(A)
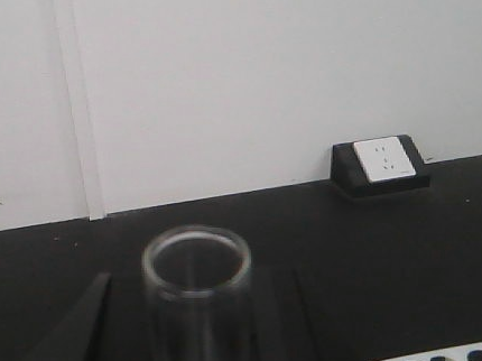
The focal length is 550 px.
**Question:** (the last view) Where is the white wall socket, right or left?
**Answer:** right

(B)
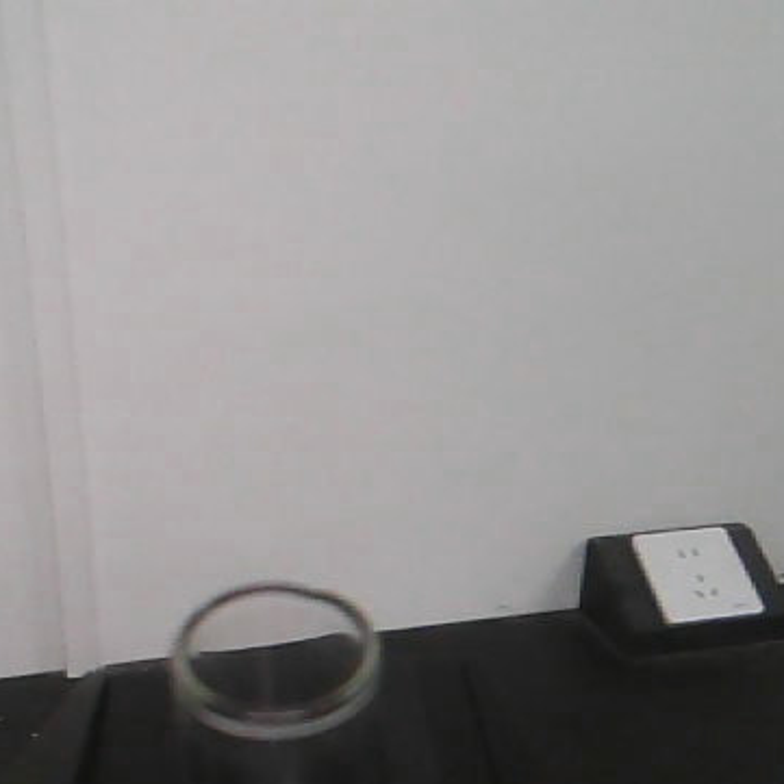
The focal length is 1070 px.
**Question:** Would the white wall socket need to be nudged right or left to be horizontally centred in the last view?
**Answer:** left

